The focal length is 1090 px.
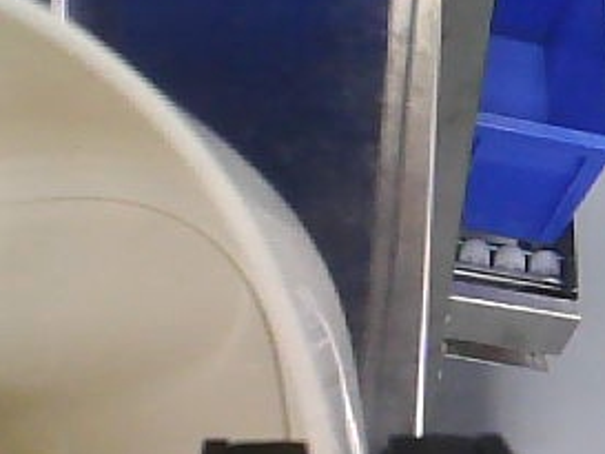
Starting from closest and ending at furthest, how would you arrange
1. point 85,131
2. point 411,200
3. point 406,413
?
point 85,131 < point 406,413 < point 411,200

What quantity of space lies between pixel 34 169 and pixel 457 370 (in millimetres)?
1112

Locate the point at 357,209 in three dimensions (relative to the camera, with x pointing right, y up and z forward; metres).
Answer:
(0.020, 0.006, 0.398)

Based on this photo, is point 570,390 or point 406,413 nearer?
point 406,413

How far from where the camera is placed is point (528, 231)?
1.11 m

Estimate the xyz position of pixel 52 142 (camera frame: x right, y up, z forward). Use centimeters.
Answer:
(-3.9, 1.3, 17.3)

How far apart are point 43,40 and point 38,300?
0.06 meters

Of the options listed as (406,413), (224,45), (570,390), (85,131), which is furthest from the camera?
(570,390)

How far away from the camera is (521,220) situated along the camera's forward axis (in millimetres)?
1098

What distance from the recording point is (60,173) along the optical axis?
0.18m

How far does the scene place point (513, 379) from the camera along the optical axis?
1.25 m

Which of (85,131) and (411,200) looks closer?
(85,131)

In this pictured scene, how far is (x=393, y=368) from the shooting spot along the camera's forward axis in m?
0.35

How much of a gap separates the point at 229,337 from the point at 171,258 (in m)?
0.02

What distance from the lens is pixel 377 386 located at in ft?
1.08

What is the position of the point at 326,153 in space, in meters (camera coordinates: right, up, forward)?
(0.009, 0.028, 0.416)

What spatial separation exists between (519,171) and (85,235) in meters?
0.88

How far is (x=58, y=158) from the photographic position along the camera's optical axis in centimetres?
17.7

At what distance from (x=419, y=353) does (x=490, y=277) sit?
766mm

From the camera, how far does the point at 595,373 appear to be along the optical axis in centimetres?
126.0

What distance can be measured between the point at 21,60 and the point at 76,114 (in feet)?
0.05

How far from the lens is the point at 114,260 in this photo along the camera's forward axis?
0.612 feet

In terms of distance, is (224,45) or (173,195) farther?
(224,45)
